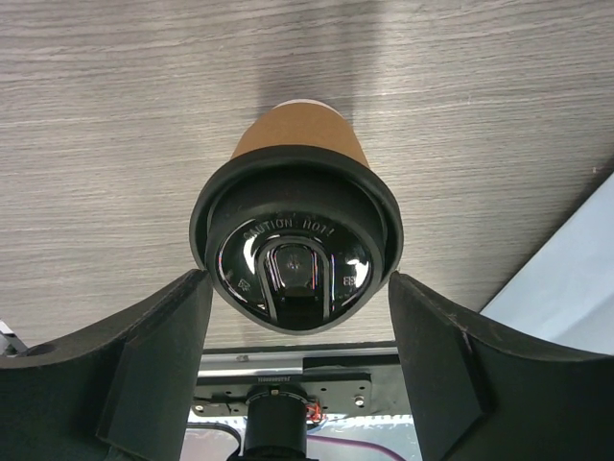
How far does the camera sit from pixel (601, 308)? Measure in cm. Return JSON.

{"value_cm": 22.4}

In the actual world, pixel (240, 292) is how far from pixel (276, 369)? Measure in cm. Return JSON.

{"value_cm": 26.4}

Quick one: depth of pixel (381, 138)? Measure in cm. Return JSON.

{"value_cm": 22.4}

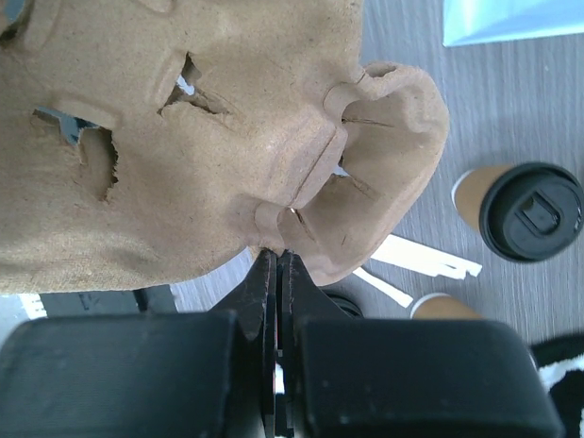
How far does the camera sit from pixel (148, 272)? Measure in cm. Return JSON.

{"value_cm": 11.3}

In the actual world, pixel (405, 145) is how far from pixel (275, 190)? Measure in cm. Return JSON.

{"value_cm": 5.6}

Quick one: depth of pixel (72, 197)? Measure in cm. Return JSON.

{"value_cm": 10.0}

